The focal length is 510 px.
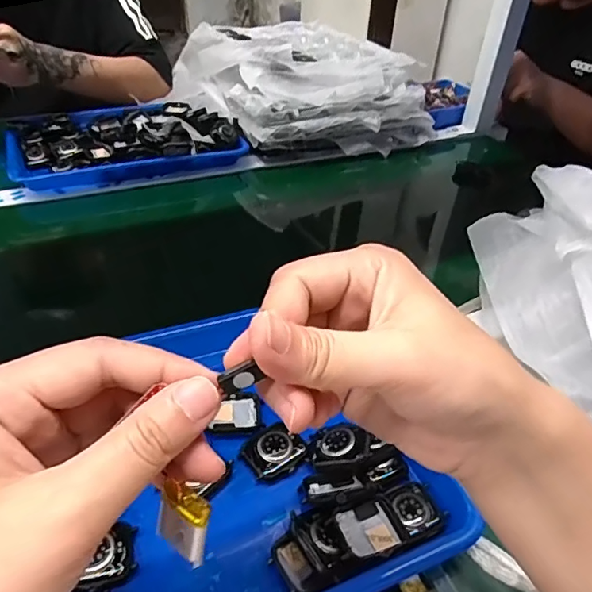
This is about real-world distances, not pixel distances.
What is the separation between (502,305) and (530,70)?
584 millimetres

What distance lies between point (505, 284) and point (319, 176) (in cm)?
43.1

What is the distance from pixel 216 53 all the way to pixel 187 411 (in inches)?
32.28

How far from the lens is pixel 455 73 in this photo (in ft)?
5.165

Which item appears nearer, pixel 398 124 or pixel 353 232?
pixel 398 124

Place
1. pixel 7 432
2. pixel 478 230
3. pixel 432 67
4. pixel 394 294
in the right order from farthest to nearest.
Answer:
pixel 432 67 > pixel 478 230 > pixel 394 294 > pixel 7 432

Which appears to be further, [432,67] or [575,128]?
[432,67]

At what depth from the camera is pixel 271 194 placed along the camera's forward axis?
0.830 meters

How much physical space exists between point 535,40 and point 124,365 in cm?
120.3

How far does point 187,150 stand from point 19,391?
2.066 ft

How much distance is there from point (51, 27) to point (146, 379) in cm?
101.5

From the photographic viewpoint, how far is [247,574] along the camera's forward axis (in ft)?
1.005

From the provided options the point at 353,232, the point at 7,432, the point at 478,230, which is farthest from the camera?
the point at 353,232

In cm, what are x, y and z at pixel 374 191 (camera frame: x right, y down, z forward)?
(13.5, -17.8, 87.4)

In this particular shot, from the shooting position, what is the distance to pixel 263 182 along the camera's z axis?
81.4 centimetres

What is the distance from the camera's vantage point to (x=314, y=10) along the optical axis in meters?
1.932

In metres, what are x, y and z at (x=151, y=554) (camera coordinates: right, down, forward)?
(-0.086, 0.154, 0.306)

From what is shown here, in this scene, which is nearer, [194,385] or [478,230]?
[194,385]

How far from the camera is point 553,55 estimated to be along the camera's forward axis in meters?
1.049

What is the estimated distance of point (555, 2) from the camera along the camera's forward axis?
1.009 metres

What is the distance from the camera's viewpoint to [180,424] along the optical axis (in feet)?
0.507

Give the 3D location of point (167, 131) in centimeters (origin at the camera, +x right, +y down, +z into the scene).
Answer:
(-18.6, -23.9, 74.5)

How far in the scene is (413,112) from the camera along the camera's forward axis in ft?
2.709
